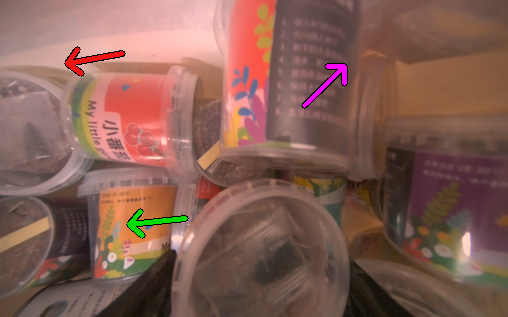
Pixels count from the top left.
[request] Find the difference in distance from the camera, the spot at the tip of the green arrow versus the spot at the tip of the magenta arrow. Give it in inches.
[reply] Estimated 1.7 in.
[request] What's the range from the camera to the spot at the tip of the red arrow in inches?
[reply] 4.2 in from the camera.
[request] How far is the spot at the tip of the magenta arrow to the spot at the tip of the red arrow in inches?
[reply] approx 6.0 in
